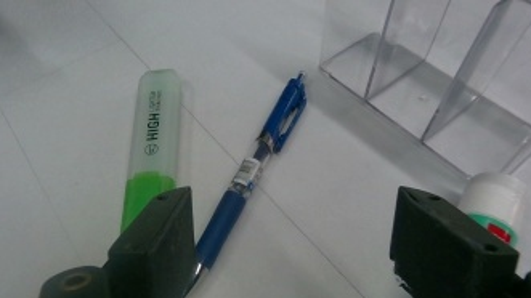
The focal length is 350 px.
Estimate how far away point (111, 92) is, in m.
0.224
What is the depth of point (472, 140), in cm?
19.1
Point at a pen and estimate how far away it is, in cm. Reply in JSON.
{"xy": [289, 106], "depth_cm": 19.9}
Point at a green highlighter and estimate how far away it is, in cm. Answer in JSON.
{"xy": [153, 162], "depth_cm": 17.7}
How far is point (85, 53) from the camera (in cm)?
24.5
